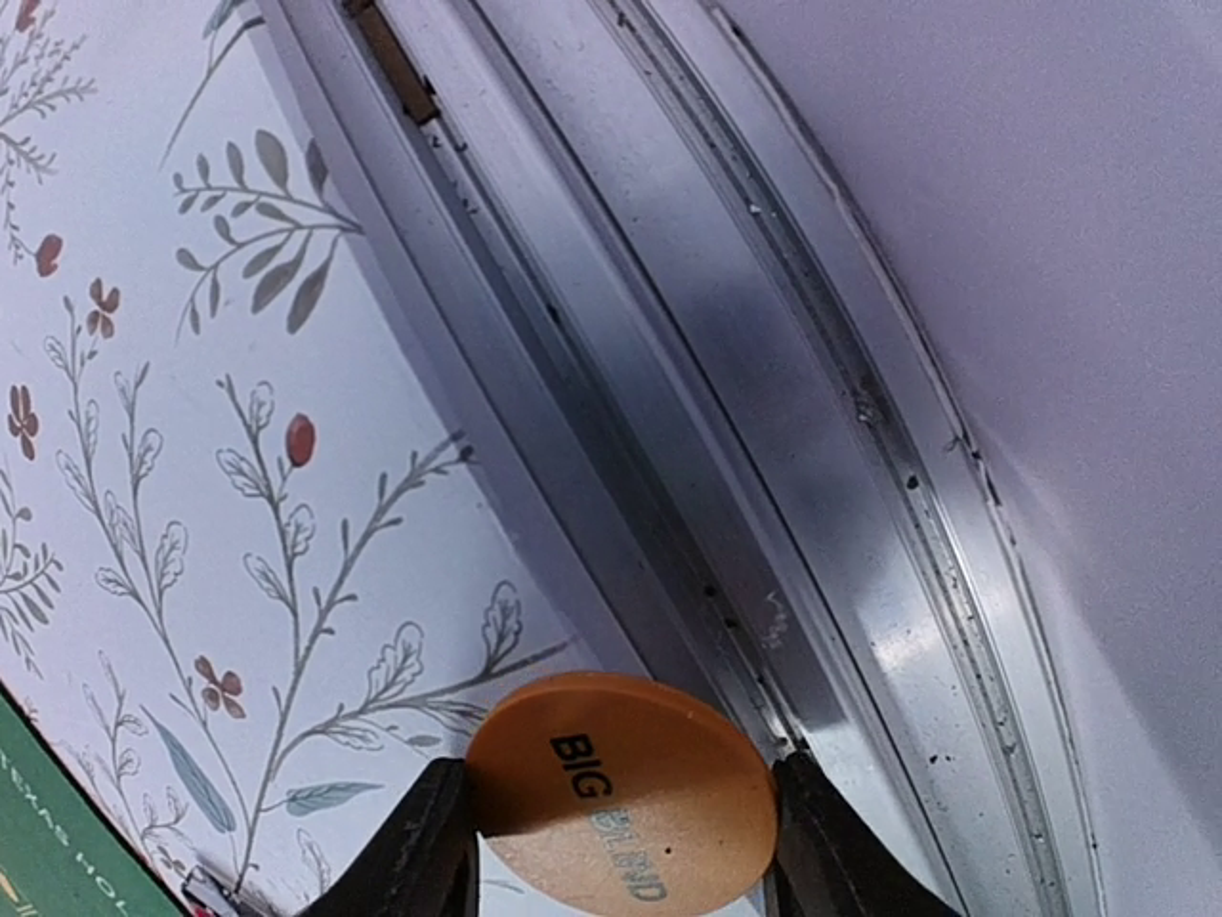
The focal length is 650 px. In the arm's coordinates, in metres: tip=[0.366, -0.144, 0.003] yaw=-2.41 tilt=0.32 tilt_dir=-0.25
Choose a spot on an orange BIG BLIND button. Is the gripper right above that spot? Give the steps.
Orange BIG BLIND button: at (625, 801)
Where the gripper would land: (622, 788)
Offset right in the picture ~ 0.003 m
Offset up in the picture ~ 0.006 m
Picture right, in the arm's axes = (cos(yaw), sin(yaw)) = (cos(-2.41), sin(-2.41)) = (-0.744, -0.668)
Picture up, in the arm's axes = (-sin(yaw), cos(yaw)) = (0.668, -0.744)
Move = offset right * picture right + offset up * picture up = 0.003 * (-0.744, -0.668) + 0.006 * (0.668, -0.744) = (0.002, -0.006) m
Target = tip + move = (0.366, -0.144) + (0.002, -0.006) = (0.368, -0.150) m
Distance to move = sqrt(0.002**2 + (-0.006)**2) = 0.006 m
Lined up (within 0.02 m)? 0.006 < 0.02, so yes
